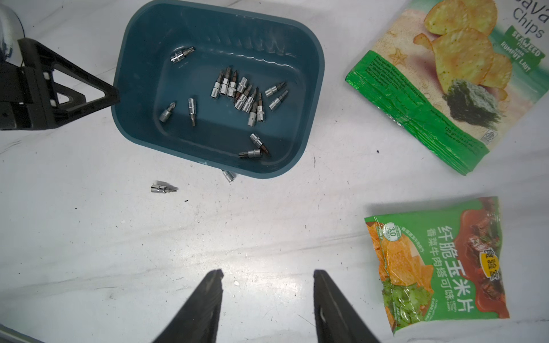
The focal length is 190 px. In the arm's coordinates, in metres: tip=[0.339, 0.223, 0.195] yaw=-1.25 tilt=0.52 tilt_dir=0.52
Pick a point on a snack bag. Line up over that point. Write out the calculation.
Snack bag: at (437, 249)
Where the gripper would land: (284, 216)
Offset right in the picture ≈ 0.182 m
Offset up in the picture ≈ -0.028 m
Picture right, in the arm's axes = (cos(yaw), sin(yaw)) = (cos(-1.25), sin(-1.25)) = (0.315, -0.949)
Picture up, in the arm's axes = (-sin(yaw), cos(yaw)) = (0.949, 0.315)
Move = offset right × picture right + offset up × picture up = 0.182 × (0.315, -0.949) + (-0.028) × (0.949, 0.315) = (0.031, -0.182) m
Target = tip + move = (0.339, 0.223) + (0.031, -0.182) = (0.370, 0.041) m
Length of the move = √(0.031² + (-0.182)²) = 0.185 m
Lined up before moving (within 0.02 m)? 0.185 ≥ 0.02, so no
